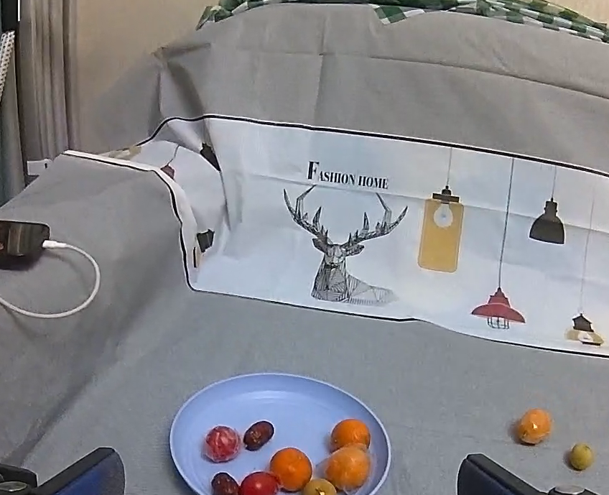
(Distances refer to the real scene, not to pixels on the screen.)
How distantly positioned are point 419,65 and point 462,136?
0.434 feet

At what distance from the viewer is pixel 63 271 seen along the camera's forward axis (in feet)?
1.608

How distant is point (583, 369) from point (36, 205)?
71.0 centimetres

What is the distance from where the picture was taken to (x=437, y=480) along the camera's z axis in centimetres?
45.1

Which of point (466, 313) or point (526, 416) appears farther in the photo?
point (466, 313)

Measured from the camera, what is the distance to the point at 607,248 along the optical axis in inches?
29.62

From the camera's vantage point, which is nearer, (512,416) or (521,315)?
(512,416)

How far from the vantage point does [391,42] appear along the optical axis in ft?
2.688

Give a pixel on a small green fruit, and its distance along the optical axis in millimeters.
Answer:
[579, 456], 465 millimeters

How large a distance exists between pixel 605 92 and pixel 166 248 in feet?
2.332

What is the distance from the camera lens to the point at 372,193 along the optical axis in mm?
839

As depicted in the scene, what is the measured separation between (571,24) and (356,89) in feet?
1.349

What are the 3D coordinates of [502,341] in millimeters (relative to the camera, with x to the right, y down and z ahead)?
(270, 122, 690)

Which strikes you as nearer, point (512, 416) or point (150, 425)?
point (150, 425)

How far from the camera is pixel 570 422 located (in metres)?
0.536

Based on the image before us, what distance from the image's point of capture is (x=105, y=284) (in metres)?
0.546

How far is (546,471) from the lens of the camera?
0.464 meters

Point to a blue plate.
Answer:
(225, 402)

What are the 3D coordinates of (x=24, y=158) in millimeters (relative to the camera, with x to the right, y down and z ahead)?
(-579, -204, 1007)

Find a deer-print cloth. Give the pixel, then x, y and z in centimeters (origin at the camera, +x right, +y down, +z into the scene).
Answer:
(513, 251), at (32.1, -0.1, 78.8)
